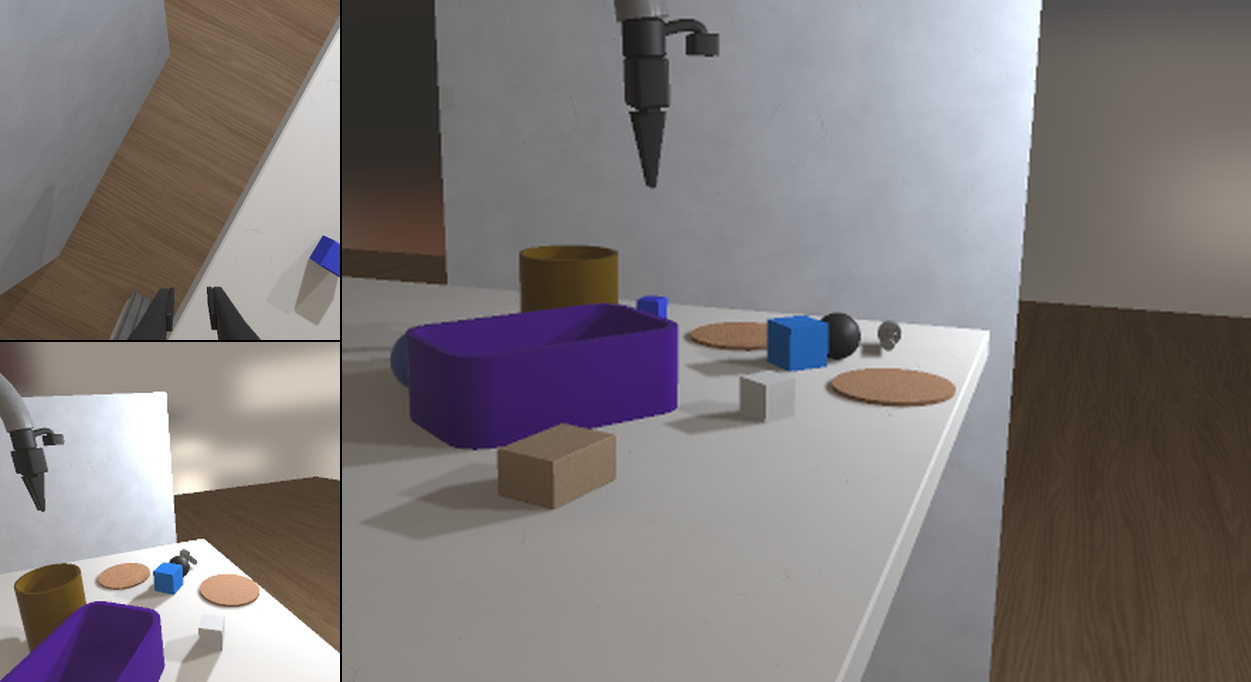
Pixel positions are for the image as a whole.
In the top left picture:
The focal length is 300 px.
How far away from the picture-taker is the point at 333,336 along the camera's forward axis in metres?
0.256

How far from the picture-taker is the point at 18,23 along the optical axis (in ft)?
1.154

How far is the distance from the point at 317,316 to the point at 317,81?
0.207 meters

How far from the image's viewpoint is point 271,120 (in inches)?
41.64

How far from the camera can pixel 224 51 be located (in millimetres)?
1067

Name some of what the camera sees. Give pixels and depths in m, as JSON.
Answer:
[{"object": "cube", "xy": [335, 257], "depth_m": 0.234}]

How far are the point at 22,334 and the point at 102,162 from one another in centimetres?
68.7

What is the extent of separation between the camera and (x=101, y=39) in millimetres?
550

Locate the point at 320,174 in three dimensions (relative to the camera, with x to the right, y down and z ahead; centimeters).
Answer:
(13.3, 0.4, 25.8)

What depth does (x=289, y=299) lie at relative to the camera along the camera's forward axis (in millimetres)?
258

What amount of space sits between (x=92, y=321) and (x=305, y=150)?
1071mm

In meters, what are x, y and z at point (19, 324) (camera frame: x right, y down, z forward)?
(-0.534, 0.549, 1.096)

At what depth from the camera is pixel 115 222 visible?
108.2cm

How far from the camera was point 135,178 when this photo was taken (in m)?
1.080

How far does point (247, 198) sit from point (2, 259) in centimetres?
59.8
